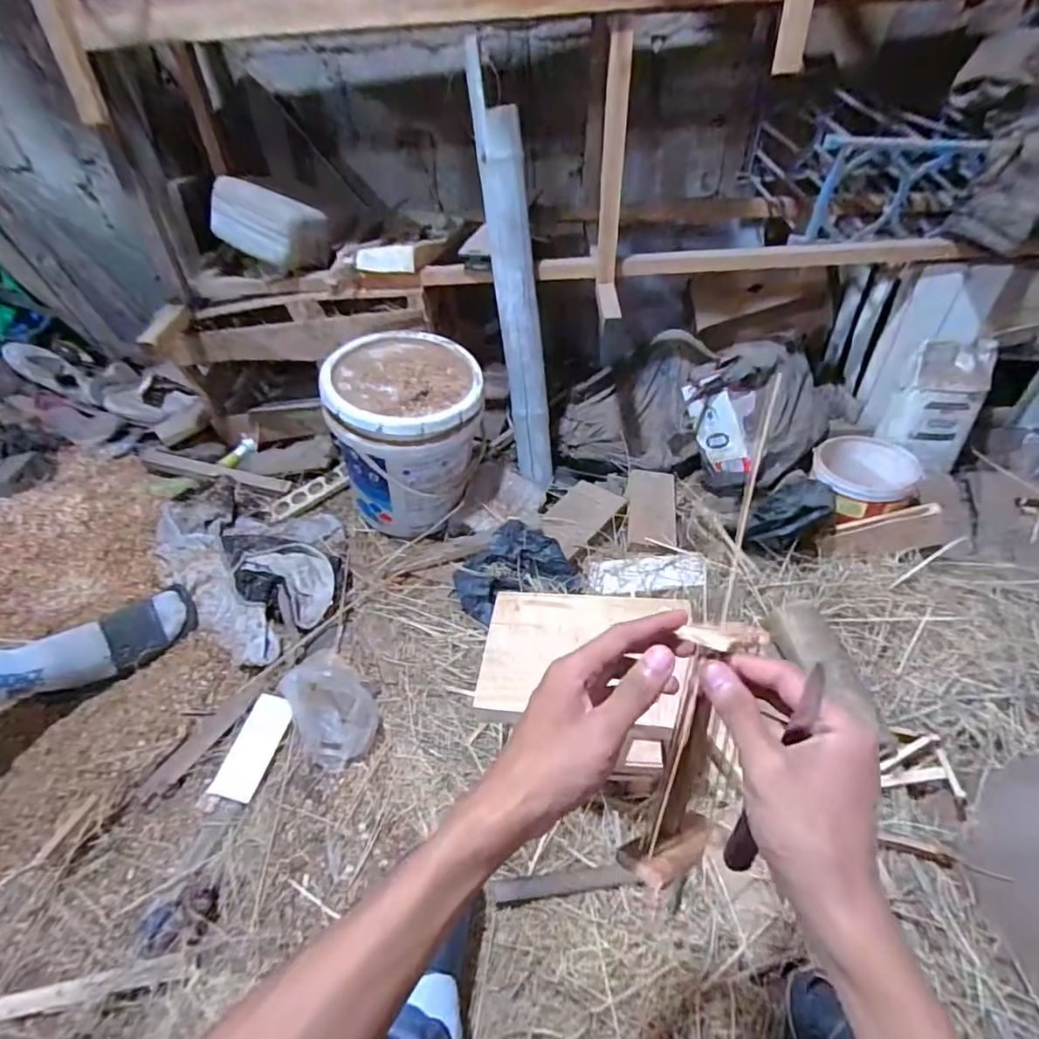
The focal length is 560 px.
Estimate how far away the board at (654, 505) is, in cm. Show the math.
Edge pixels: (646, 470), (648, 550)
Physical span ~ 17.4 cm
Span in the image = sqrt((648 - 646)**2 + (550 - 470)**2) = 80 px
Depth = focal length * physical span / span in the image = 560 * 17.4 / 80 = 121.8 cm
